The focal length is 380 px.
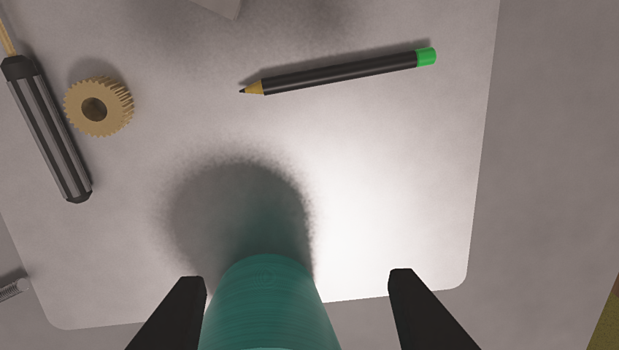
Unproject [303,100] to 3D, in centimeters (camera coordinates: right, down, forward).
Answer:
(-0.3, -3.9, 19.9)

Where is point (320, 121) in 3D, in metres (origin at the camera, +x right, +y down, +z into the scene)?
(0.006, -0.029, 0.204)

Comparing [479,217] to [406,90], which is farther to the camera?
[479,217]

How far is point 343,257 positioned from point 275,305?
2.79 inches

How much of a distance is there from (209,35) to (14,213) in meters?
0.15

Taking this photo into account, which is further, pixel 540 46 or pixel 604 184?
pixel 604 184

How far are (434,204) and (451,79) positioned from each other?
7.4 centimetres

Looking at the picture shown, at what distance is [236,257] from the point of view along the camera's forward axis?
0.764 ft

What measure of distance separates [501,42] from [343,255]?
149 mm

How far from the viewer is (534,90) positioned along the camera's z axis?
20.7 cm

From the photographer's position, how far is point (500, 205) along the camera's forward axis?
234 mm

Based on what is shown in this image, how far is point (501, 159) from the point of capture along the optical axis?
22.2 cm

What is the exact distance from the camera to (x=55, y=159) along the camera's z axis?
186mm

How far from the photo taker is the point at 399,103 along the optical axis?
0.668 feet

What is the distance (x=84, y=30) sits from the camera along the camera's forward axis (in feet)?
0.58

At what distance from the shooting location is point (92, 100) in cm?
18.8

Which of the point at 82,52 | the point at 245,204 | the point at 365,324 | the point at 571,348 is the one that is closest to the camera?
the point at 82,52
